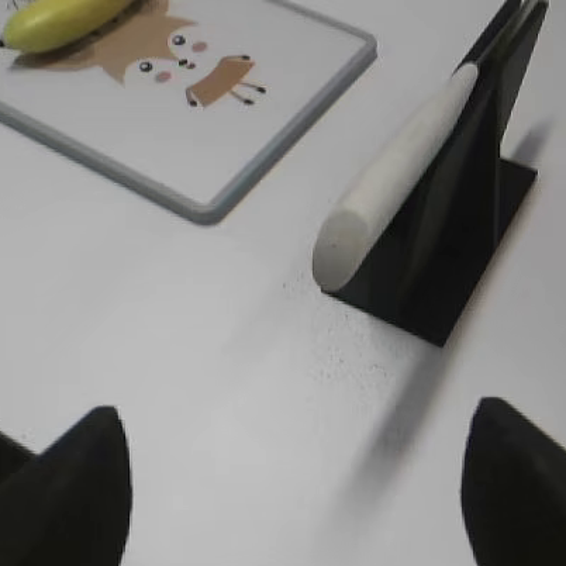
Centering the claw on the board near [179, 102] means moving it 0.077 m left and 0.006 m up.
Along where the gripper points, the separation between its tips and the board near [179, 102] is 0.404 m.
